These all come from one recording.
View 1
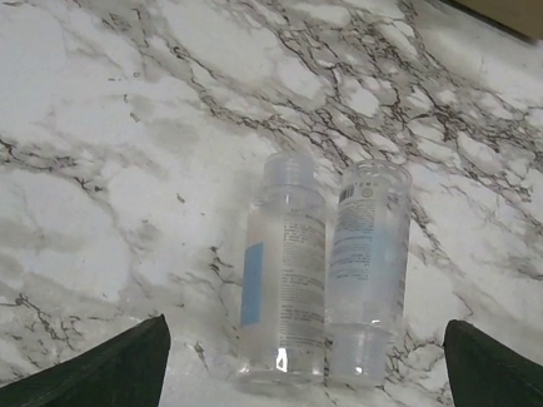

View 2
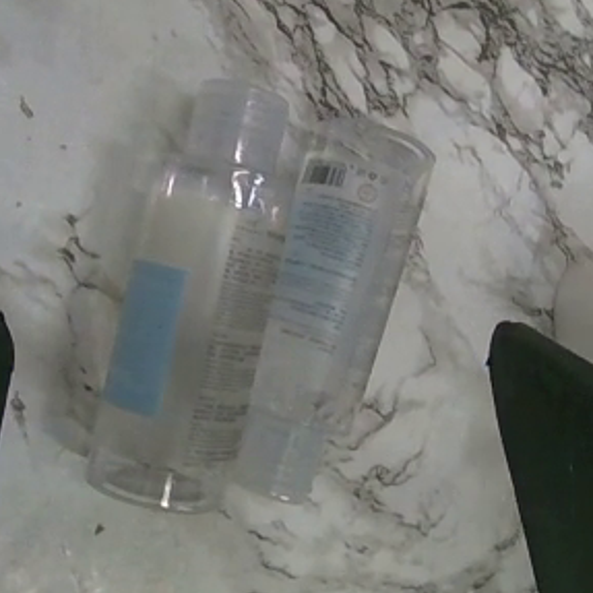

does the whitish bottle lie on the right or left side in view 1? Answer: right
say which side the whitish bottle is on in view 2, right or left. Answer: left
